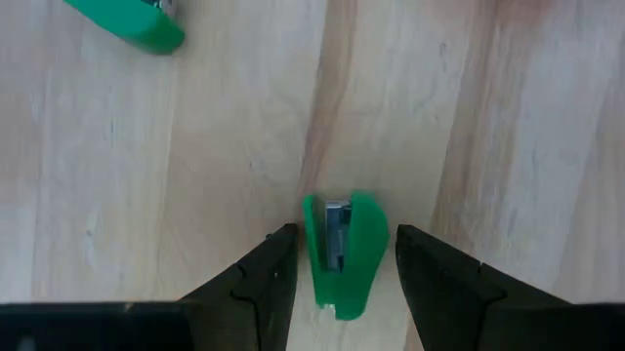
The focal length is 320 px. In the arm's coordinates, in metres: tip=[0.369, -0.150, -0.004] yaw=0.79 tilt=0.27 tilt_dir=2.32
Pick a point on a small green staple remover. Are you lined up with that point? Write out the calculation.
Small green staple remover: at (342, 255)
Where the gripper would land: (344, 234)
Error right in the image ≈ -0.001 m
Error up in the image ≈ -0.004 m
Image right, in the arm's axes = (cos(yaw), sin(yaw)) = (cos(0.79), sin(0.79)) = (0.704, 0.710)
Image up, in the arm's axes = (-sin(yaw), cos(yaw)) = (-0.710, 0.704)
Move = error right × image right + error up × image up = -0.001 × (0.704, 0.710) + (-0.004) × (-0.710, 0.704) = (0.002, -0.004) m
Target = tip + move = (0.369, -0.150) + (0.002, -0.004) = (0.371, -0.154) m
Distance to move = √(0.002² + (-0.004)²) = 0.004 m
Lined up (within 0.02 m)? 0.004 < 0.02, so yes
